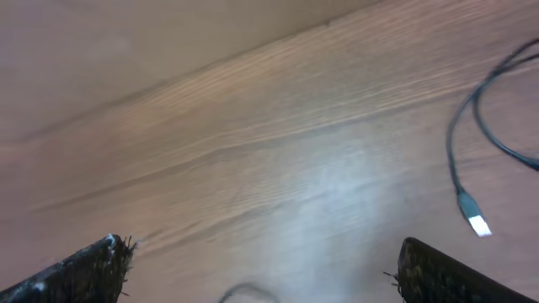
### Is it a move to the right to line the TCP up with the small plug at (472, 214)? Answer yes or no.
Yes.

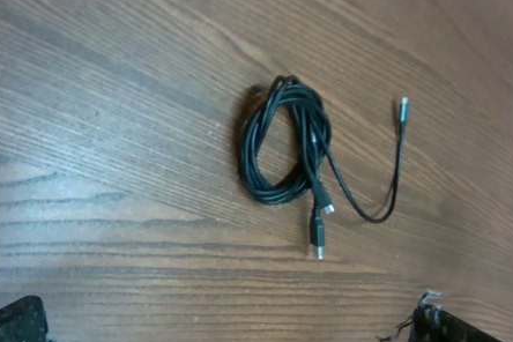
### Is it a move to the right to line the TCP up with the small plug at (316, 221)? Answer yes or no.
Yes.

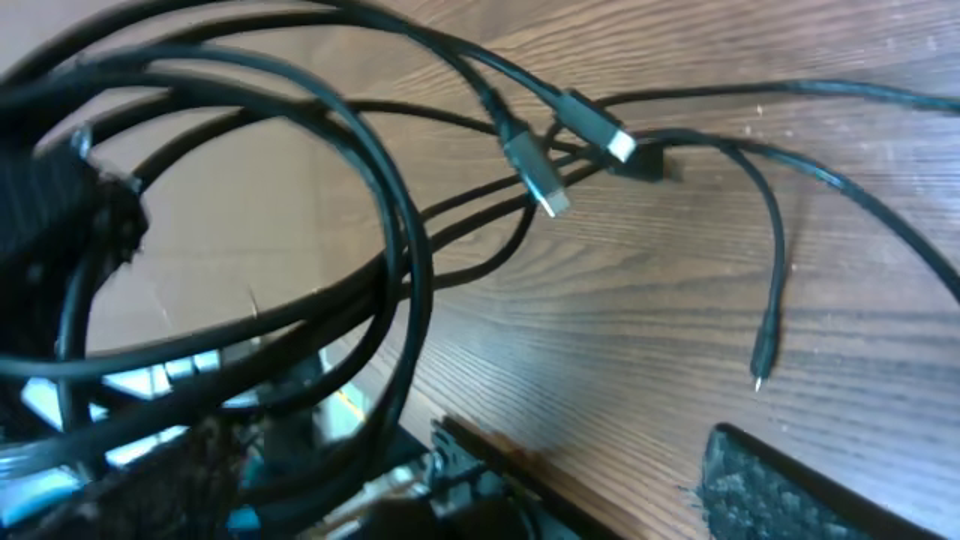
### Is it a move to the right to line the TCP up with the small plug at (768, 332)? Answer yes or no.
Yes.

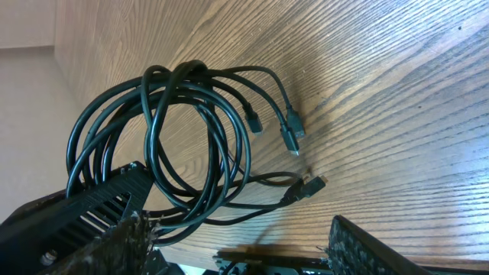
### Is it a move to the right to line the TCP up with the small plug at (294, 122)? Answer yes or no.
Yes.

